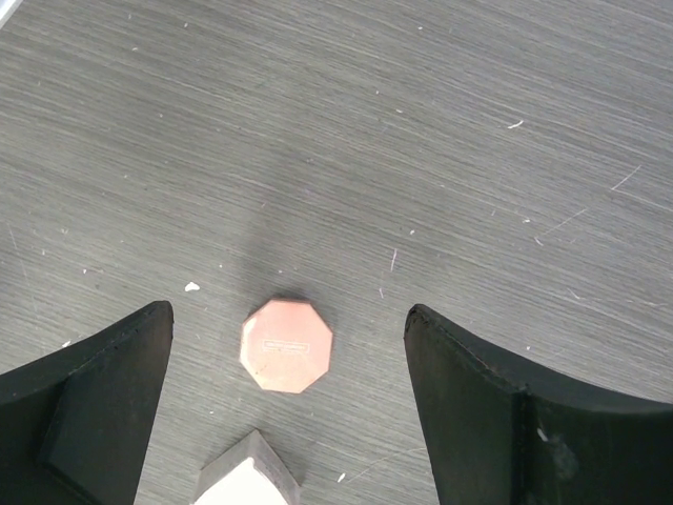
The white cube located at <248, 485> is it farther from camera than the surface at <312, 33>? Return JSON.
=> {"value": false}
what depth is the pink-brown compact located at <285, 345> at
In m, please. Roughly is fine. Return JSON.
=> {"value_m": 0.31}
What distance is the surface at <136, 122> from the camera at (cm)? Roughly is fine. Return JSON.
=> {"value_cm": 33}
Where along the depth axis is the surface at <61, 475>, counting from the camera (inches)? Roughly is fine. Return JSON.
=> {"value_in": 3}
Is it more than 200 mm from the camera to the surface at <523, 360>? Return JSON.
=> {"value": false}
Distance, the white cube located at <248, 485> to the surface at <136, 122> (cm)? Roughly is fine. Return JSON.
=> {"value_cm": 27}
